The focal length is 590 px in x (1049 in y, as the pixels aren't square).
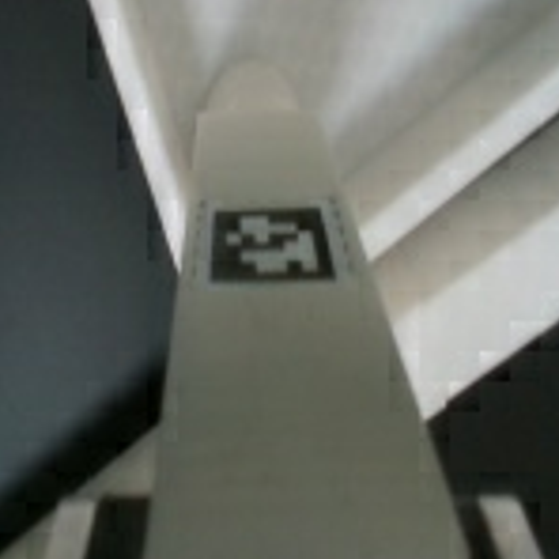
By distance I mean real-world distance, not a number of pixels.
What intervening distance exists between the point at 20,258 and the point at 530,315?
15.9cm

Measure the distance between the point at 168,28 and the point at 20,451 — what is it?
0.099m

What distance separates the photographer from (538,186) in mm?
186

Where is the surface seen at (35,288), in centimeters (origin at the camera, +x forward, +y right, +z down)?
(19.3, -8.0, 0.2)

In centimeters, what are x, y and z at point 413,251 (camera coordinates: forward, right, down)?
(19.1, 4.2, -0.5)

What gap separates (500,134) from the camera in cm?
17.5

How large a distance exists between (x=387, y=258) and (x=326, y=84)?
1.45 inches

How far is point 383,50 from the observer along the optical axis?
7.31 inches

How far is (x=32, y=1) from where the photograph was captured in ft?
0.570

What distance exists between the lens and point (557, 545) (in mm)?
238

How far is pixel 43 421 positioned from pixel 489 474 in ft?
0.527

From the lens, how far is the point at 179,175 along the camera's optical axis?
170 millimetres

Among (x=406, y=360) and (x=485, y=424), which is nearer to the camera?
(x=406, y=360)

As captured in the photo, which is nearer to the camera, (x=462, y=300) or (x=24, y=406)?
(x=462, y=300)

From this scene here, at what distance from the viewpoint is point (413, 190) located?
0.579 feet

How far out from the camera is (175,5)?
176 mm

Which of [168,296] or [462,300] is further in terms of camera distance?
[168,296]

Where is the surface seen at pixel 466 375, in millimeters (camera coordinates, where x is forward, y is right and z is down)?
(183, 55, 16)

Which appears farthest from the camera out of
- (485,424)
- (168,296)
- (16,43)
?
(485,424)

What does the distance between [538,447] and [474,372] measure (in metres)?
0.061

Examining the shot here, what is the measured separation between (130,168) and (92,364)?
4.2cm

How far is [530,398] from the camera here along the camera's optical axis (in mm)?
222

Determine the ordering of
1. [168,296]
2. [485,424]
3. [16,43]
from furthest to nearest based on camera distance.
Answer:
[485,424] → [168,296] → [16,43]
